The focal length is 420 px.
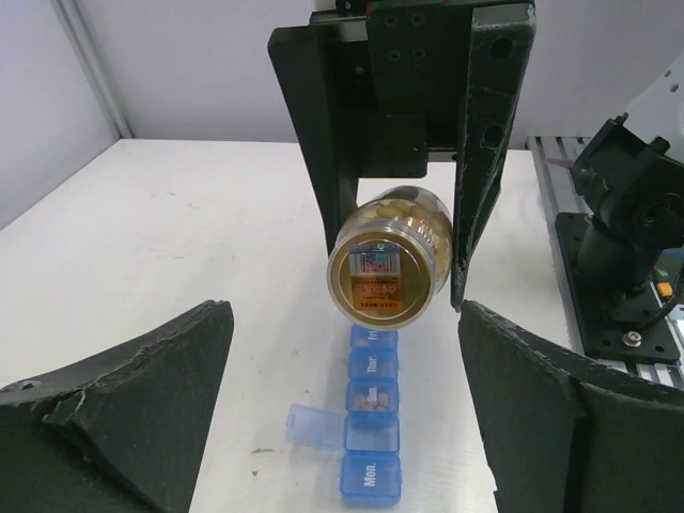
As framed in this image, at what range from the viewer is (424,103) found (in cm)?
19.0

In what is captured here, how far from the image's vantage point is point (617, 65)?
55.7cm

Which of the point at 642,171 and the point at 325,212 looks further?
the point at 642,171

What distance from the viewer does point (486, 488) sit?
279mm

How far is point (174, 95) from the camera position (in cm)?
72.2

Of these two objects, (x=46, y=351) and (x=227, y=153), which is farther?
(x=227, y=153)

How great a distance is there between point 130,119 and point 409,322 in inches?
31.37

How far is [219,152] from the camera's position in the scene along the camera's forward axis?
0.68m

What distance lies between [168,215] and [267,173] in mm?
152

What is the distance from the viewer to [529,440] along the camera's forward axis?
91 millimetres

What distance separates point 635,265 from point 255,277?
1.178ft

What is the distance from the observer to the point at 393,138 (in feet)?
0.70

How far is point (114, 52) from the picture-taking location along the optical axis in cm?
69.1

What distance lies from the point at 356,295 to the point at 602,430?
0.329 ft

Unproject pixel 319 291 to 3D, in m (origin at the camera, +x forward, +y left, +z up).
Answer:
(0.429, 0.024, -0.031)

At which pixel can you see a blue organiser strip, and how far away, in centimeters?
[372, 428], 29.5 centimeters

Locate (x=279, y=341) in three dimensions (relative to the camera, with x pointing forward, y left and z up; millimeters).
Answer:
(386, 58, -74)

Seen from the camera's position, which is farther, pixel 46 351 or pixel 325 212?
pixel 46 351
